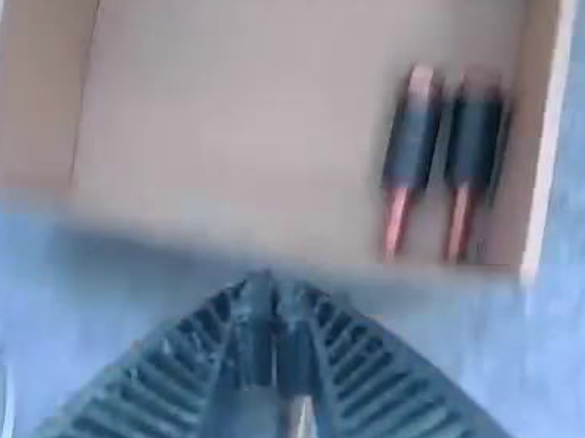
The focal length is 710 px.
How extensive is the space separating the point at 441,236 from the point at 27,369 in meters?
0.181

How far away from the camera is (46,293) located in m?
0.315

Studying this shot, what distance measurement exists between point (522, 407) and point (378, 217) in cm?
9.3

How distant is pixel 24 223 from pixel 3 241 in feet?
0.037

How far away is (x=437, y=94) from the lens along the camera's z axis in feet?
0.873

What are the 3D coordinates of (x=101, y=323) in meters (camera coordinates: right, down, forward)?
(-0.078, 0.043, 0.311)

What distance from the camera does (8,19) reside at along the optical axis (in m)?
0.243

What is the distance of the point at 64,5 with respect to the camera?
274mm

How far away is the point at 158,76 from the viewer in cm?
29.7

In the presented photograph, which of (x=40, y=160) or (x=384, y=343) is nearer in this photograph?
(x=384, y=343)

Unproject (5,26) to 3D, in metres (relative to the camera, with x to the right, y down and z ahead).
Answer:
(-0.094, -0.064, 0.242)

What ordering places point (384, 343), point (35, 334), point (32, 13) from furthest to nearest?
point (35, 334) → point (32, 13) → point (384, 343)

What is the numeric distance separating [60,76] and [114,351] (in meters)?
0.114

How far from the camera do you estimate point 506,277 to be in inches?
8.46

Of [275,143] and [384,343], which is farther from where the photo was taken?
[275,143]

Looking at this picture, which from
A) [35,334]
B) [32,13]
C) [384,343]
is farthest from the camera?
[35,334]

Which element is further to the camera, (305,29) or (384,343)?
(305,29)

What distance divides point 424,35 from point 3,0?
15.0cm

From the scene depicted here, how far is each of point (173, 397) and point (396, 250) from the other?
0.185 m

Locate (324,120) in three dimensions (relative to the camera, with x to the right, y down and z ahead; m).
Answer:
(0.013, -0.039, 0.284)

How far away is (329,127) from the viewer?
0.932ft

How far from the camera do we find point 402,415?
3.72 inches

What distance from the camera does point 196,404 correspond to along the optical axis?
9.8 centimetres
